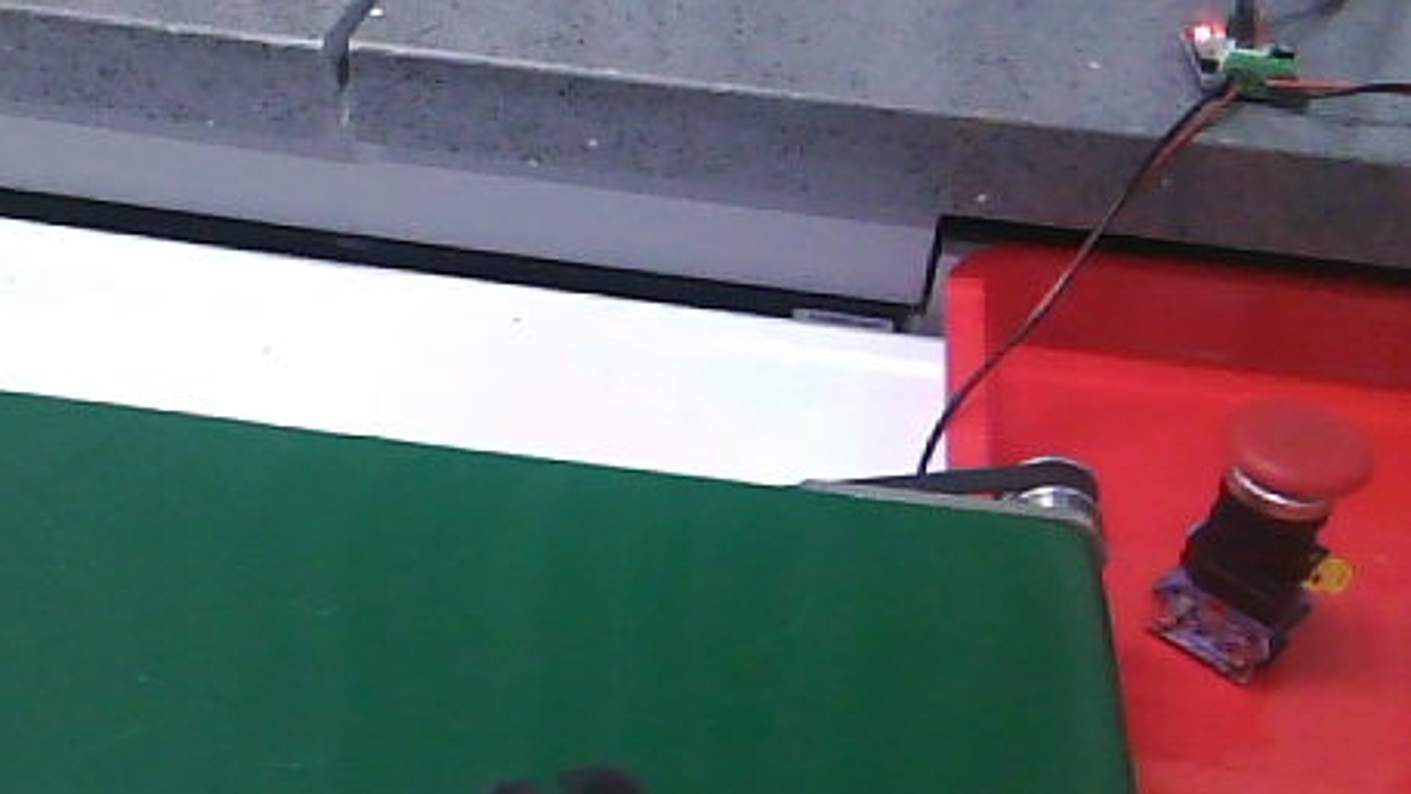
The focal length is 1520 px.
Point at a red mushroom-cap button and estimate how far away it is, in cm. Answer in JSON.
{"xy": [1304, 452], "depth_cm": 40.6}
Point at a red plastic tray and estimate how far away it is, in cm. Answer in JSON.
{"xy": [1350, 733], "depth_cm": 43.1}
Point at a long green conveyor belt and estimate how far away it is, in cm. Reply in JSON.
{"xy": [81, 641], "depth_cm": 35.6}
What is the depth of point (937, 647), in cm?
35.9
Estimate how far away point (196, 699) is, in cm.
34.3
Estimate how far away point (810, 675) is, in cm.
35.2
